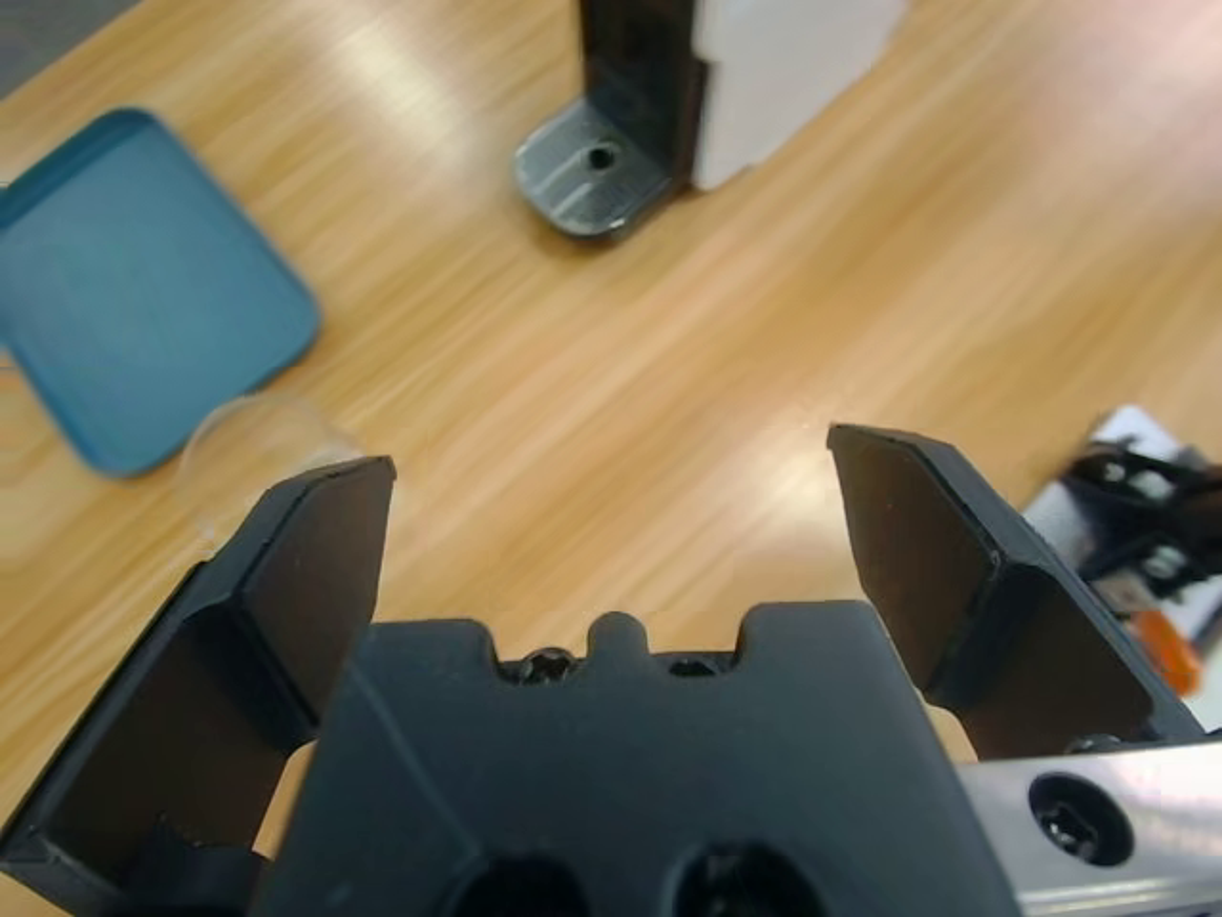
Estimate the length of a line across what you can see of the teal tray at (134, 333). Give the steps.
Real span ≈ 16.7 cm
Opposite edges: (24, 368), (237, 206)
Span in the image = √((237 − 24)² + (368 − 206)²) = 268 px
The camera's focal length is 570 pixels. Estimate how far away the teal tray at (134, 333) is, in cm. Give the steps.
Distance = focal length × real span / span in the image = 570 × 16.7 / 268 = 35.5 cm
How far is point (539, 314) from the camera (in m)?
0.356
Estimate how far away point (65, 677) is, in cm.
31.4
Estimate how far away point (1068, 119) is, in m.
0.387
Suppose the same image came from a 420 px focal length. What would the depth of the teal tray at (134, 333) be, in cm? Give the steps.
Distance = focal length × real span / span in the image = 420 × 16.7 / 268 = 26.2 cm
